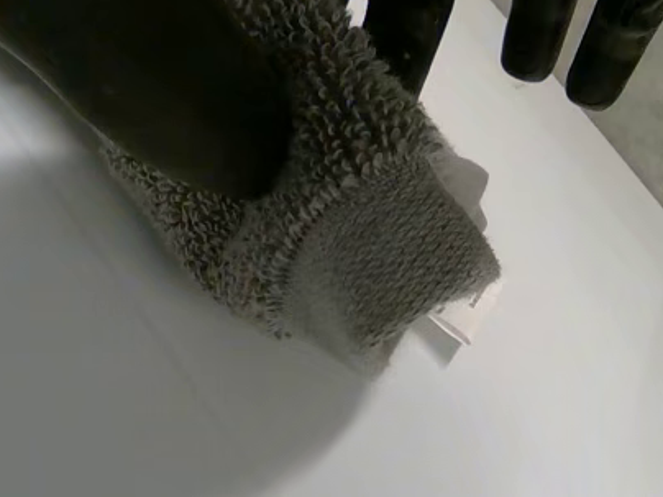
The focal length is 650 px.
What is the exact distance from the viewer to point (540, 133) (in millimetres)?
495

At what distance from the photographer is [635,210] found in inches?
20.67

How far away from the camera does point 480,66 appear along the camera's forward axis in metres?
0.49

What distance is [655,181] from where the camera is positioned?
578mm
